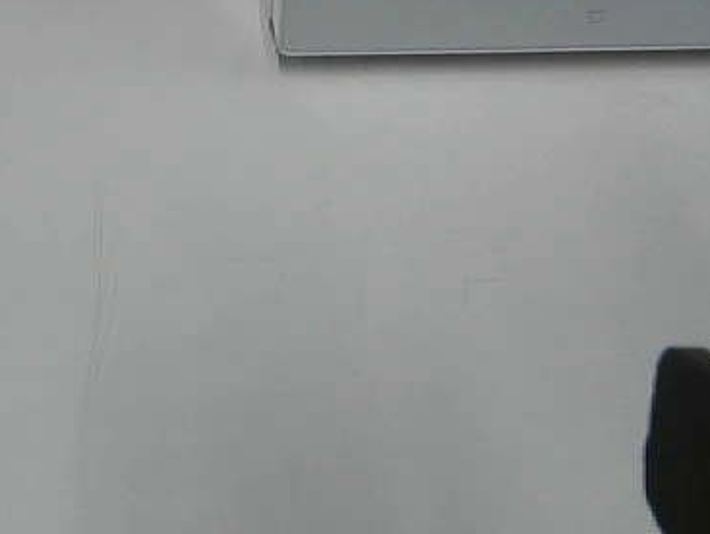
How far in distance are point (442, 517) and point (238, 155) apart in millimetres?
209

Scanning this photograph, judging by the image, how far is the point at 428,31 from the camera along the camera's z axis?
517mm

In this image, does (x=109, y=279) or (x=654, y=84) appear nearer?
(x=109, y=279)

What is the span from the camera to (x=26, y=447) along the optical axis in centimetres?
37.7

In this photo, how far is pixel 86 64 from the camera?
1.713 feet

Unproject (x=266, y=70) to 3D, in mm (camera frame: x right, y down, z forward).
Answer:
(-50, -110, 527)

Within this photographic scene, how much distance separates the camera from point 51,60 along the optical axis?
20.58 inches

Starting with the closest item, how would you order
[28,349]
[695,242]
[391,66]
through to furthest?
[28,349], [695,242], [391,66]

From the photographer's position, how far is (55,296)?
1.387 feet

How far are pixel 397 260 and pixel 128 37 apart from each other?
218 mm

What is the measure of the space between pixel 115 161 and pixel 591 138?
0.25m

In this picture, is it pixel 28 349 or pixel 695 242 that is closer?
pixel 28 349

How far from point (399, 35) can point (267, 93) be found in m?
0.08

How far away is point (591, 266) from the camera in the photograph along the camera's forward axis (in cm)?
45.0

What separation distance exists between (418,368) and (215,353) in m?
0.09

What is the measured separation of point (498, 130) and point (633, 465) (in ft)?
0.62

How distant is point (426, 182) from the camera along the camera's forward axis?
0.48 m

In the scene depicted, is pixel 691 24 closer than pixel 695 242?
No

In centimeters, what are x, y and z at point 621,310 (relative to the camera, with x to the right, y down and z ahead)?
(11.7, 1.9, 43.9)

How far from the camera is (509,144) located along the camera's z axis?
19.70 inches

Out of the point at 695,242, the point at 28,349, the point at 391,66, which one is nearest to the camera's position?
the point at 28,349

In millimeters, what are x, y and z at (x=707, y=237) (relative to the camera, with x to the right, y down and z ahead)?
(165, -15, 470)

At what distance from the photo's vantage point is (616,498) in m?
0.39
